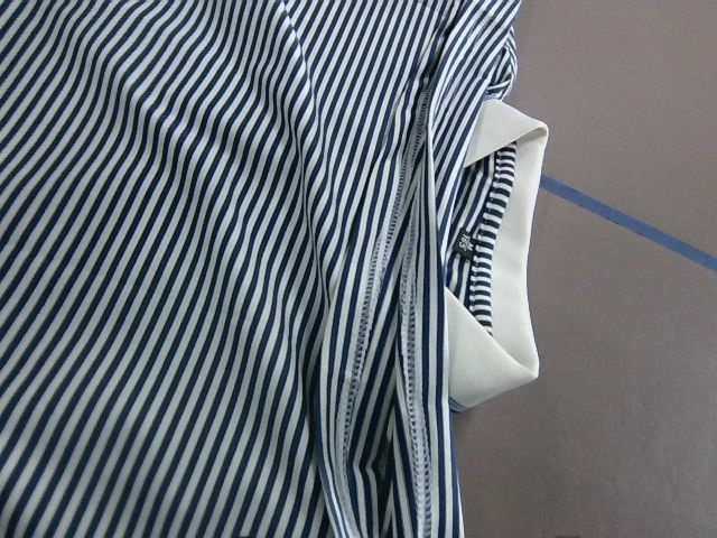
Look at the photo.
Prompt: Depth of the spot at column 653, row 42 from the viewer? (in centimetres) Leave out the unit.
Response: 40.8

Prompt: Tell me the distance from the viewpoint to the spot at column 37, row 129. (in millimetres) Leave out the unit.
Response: 242

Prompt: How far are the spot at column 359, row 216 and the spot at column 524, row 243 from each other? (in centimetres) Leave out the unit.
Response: 10.1

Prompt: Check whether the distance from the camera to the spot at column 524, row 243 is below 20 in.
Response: Yes

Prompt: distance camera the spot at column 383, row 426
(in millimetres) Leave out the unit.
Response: 228

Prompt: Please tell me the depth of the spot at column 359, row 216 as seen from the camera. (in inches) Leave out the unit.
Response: 10.1

